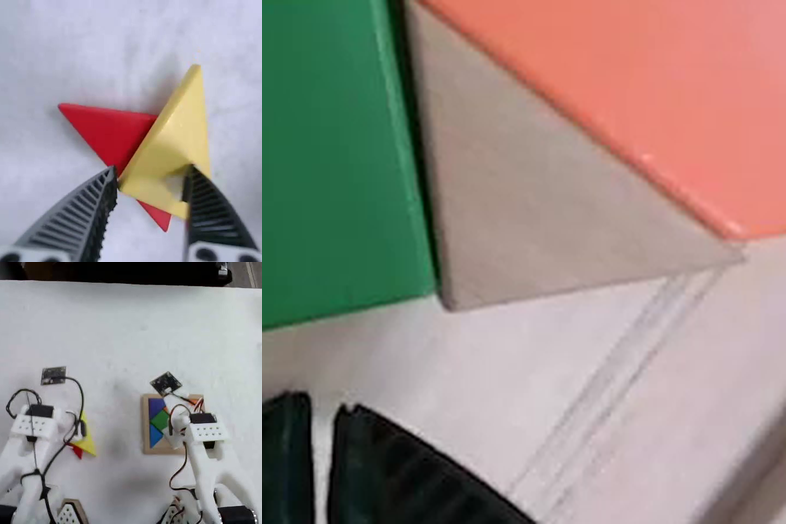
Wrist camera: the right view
If I drew a straight line from the plain wooden triangle at pixel (536, 220) to the orange parallelogram at pixel (712, 59), how long would it be?
0.025 m.
Can you tell how far the orange parallelogram at pixel (712, 59) is from the camera?
0.121 m.
Pixel (527, 424): less than 0.3 m from camera? Return a boolean.
True
Estimate depth: the plain wooden triangle at pixel (536, 220).
0.120 m.
